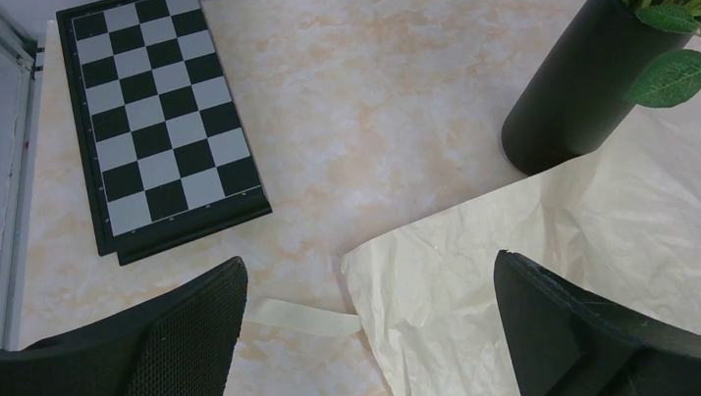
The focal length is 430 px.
Q: Need the camera-distance difference: the spot at pixel (214, 74) minus the spot at pixel (287, 364). [inches]
A: 3.4
Q: Need the camera-distance difference: the spot at pixel (375, 115) minus the spot at pixel (619, 272). [inches]
A: 3.3
Q: Need the camera-distance difference: the spot at pixel (242, 82) minus the spot at pixel (216, 284). [inches]
A: 15.7
Q: Please verify whether the lens is less than 15 inches from the spot at pixel (442, 107).
A: No
Q: In three-dimensional space, how far apart are the spot at pixel (442, 107) and the spot at pixel (619, 272)? [inches]
A: 10.3
Q: how far apart the spot at pixel (375, 115) and the spot at pixel (214, 74)
[inches]
A: 7.2
